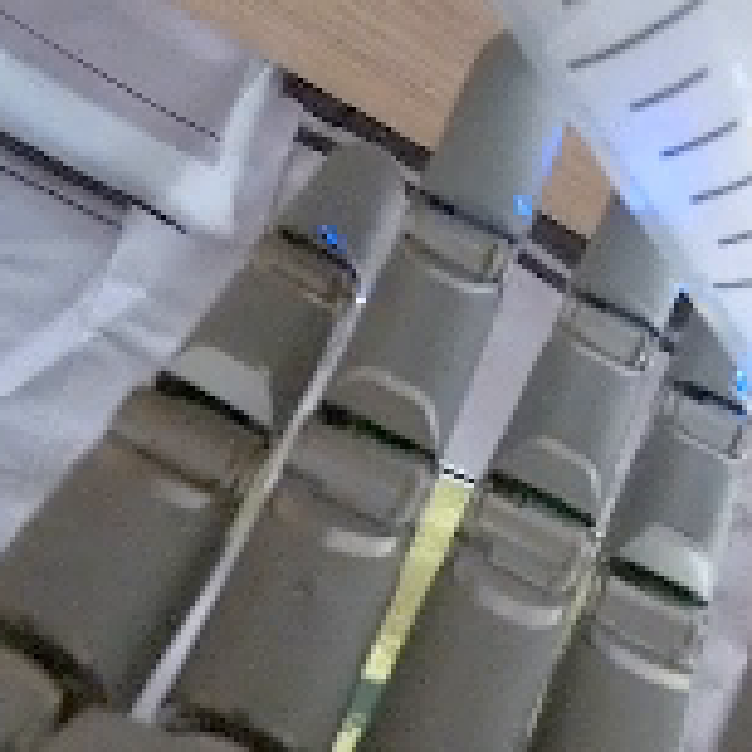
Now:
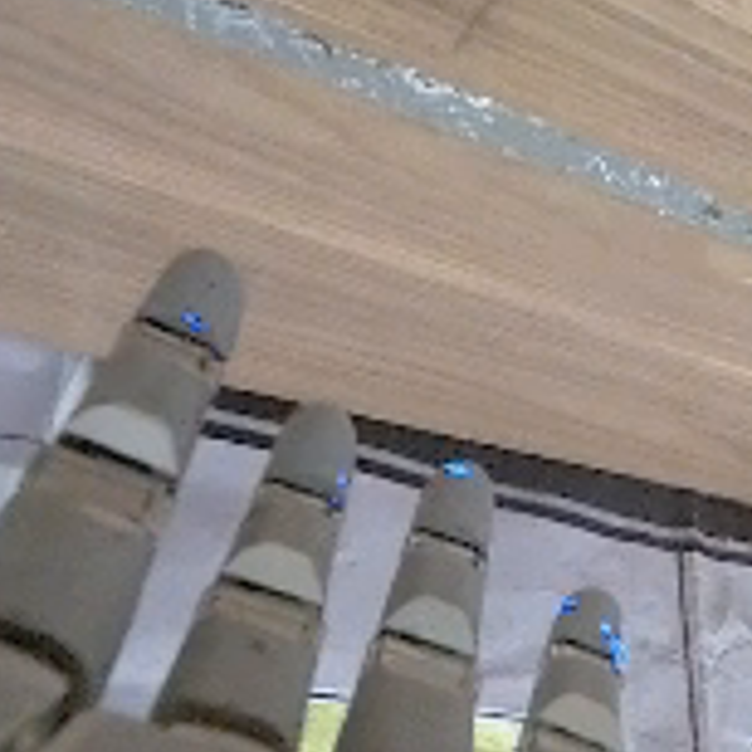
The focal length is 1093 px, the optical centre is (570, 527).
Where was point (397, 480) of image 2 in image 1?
[538, 274]
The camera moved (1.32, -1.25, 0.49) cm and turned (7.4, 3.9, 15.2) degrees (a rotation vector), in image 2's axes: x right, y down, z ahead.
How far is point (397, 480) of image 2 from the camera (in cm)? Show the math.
In image 1: (538, 274)
Lens distortion: small, but non-square pixels can throw off triangulation
Depth ≈ 57.8 cm
